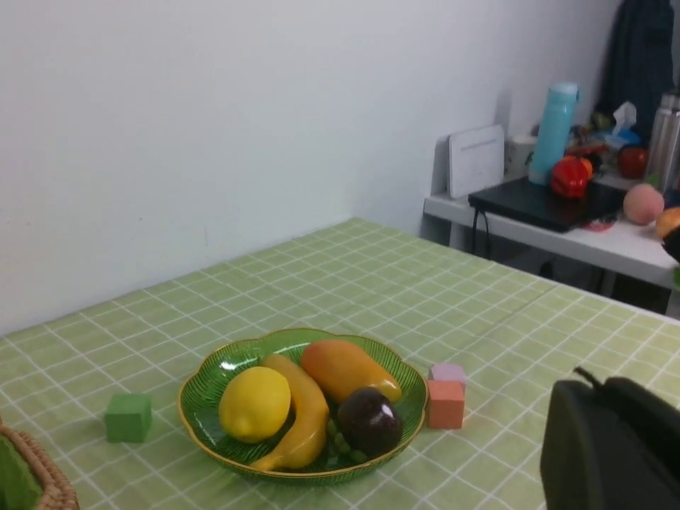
Looking at this photo, would you say the plate near (304, 339) is nearer to the camera than the spot at pixel (494, 273)?
yes
Estimate the camera's range to the spot at pixel (523, 25). Use cm. Reply in plain English.
From the viewpoint of this photo, the spot at pixel (523, 25) is 147.3 cm away.
In this picture, how far from the camera is the spot at pixel (110, 214)? Use cm. Reply in plain English.
The spot at pixel (110, 214) appears at a camera distance of 86.6 cm.
i need the depth for the spot at pixel (661, 164)
Use cm. Reply in plain English.
The estimated depth of the spot at pixel (661, 164) from the camera is 141.8 cm.
